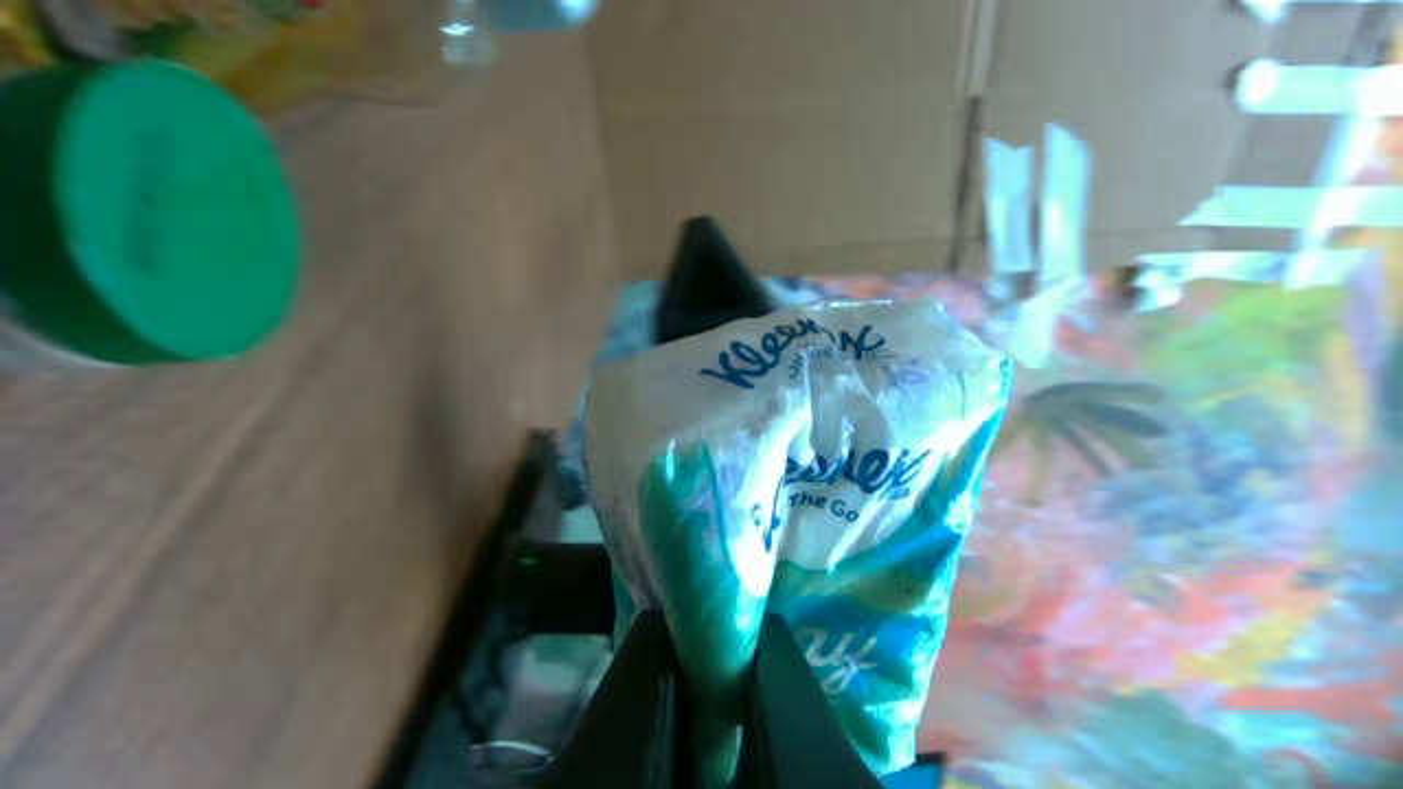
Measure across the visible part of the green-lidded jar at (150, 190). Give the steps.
Physical size ≈ 6.3 cm
Opposite edges: (150, 60), (150, 362)
Size in the image = 362 - 60 = 302 px
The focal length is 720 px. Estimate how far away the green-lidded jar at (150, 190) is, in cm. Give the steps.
Depth = focal length * physical size / size in the image = 720 * 6.3 / 302 = 15.0 cm
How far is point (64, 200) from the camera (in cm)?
12.9
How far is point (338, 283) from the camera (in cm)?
34.4
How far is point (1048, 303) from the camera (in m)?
0.95
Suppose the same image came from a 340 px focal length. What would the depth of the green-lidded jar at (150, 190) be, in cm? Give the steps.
Depth = focal length * physical size / size in the image = 340 * 6.3 / 302 = 7.1 cm
